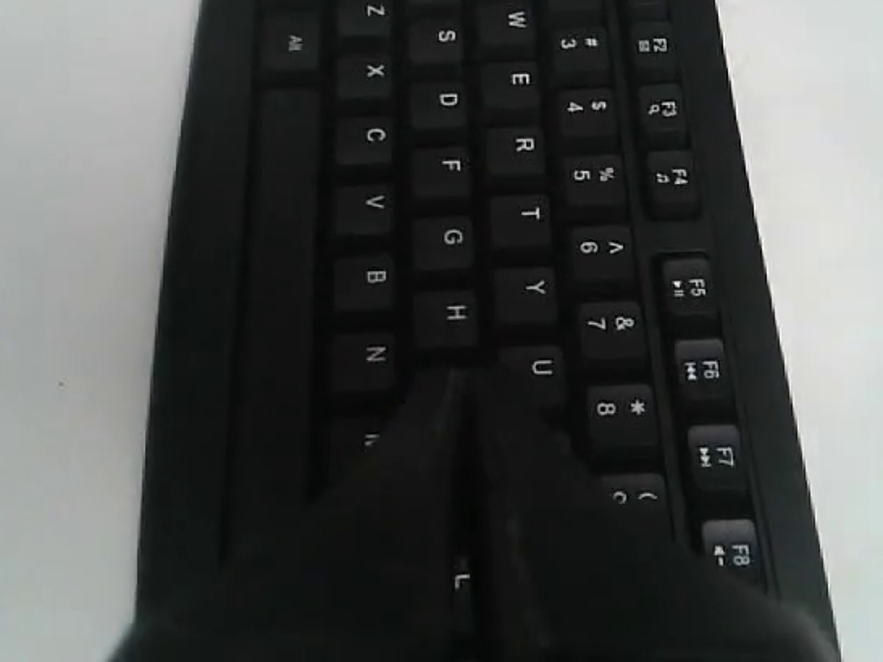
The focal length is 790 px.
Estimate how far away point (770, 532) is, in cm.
16.9
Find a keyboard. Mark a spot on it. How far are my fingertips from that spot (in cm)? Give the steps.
Where the fingertips would meet: at (466, 467), depth ≈ 12.0 cm
Keyboard: at (426, 129), depth ≈ 20.3 cm
Forward = object depth − fingertip depth = 20.3 − 12.0 = 8.3 cm
Right of the fingertips ≈ -0.9 cm
Down from the fingertips ≈ -6.3 cm
Total distance = √(forward² + right² + down²) = √(8.3² + (-0.9)² + (-6.3)²) = 10.5 cm
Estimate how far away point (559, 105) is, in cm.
20.5
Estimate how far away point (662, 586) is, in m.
0.060
